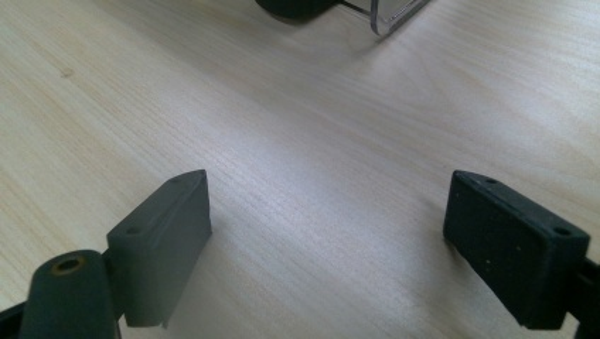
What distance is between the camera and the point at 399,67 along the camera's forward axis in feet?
0.456

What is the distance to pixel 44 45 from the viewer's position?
0.489ft

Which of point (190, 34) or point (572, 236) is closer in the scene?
point (572, 236)

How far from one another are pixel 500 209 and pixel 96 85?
0.158 metres

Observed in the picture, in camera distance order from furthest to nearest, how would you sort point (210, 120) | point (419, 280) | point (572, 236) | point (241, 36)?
1. point (241, 36)
2. point (210, 120)
3. point (419, 280)
4. point (572, 236)

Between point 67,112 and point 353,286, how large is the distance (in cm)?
13.4

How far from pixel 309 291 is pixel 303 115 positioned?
0.223 ft

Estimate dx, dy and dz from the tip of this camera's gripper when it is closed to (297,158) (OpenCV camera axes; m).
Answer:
(-0.009, -0.010, 0.004)

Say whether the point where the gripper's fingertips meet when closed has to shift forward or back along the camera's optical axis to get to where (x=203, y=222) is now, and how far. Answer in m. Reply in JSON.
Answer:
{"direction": "back", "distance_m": 0.028}

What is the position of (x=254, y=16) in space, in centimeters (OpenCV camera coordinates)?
(-2.3, -7.9, 15.7)

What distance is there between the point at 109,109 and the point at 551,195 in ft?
0.570

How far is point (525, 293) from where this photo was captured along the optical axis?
2.59 inches

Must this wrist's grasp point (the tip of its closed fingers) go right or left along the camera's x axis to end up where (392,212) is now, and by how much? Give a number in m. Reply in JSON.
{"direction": "right", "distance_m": 0.023}

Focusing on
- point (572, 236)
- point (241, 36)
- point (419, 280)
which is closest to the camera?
point (572, 236)

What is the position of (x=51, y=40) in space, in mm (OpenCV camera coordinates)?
(-122, -64, 151)

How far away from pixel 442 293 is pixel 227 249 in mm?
68

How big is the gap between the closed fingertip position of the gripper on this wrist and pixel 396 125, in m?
0.040

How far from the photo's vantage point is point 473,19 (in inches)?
6.10

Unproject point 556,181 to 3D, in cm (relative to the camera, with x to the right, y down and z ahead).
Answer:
(9.3, 0.5, 11.1)

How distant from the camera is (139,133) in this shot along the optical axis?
123 millimetres

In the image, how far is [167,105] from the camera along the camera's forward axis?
130 millimetres

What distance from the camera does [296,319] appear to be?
3.53 inches

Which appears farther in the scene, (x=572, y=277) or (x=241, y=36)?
(x=241, y=36)

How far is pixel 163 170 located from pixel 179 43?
0.071 meters

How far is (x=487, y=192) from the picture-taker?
76 mm

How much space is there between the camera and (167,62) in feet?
0.466

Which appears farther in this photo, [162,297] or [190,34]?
[190,34]
